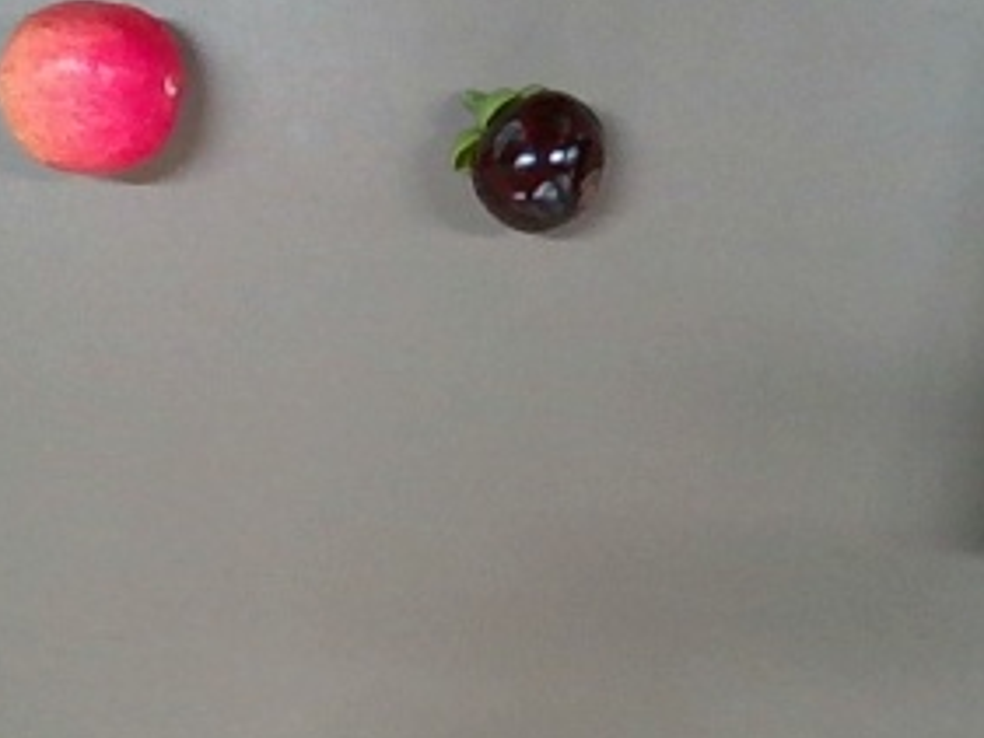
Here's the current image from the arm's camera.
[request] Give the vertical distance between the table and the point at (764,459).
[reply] 0 mm
